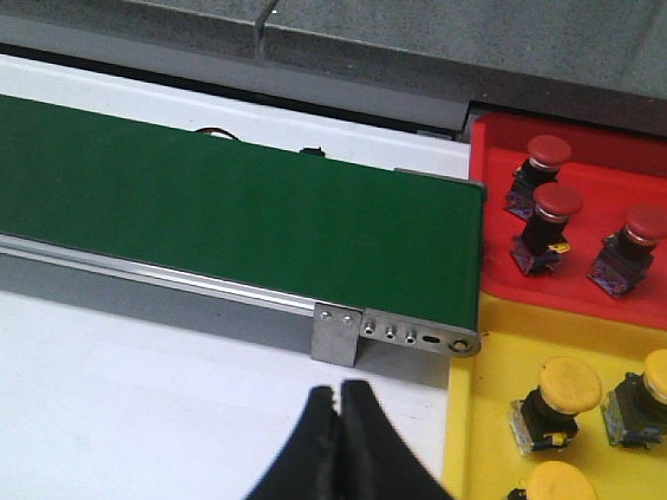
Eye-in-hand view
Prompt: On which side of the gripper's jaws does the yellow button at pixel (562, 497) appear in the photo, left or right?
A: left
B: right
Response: B: right

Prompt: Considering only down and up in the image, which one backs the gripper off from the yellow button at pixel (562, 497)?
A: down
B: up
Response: B: up

